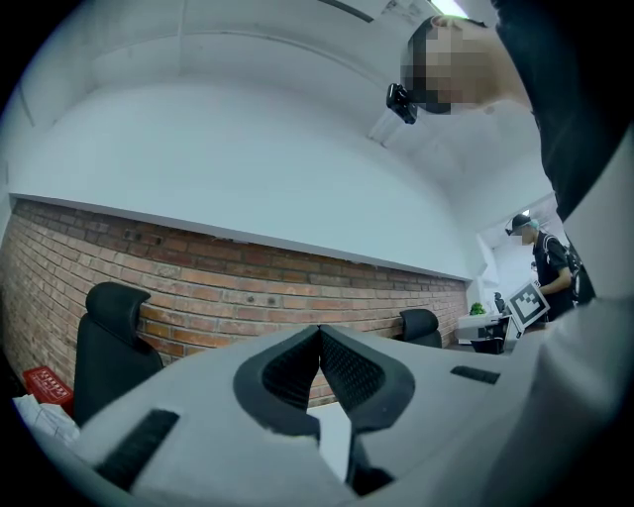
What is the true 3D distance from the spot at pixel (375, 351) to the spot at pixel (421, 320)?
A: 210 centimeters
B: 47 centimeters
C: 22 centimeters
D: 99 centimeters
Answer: D
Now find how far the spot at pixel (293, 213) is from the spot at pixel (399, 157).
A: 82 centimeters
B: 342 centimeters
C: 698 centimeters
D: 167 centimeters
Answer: D
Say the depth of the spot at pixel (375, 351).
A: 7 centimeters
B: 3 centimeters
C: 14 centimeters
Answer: A
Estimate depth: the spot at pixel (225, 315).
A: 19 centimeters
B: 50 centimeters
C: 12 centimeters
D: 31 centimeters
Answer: B
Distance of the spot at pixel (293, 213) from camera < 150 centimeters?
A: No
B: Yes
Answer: B
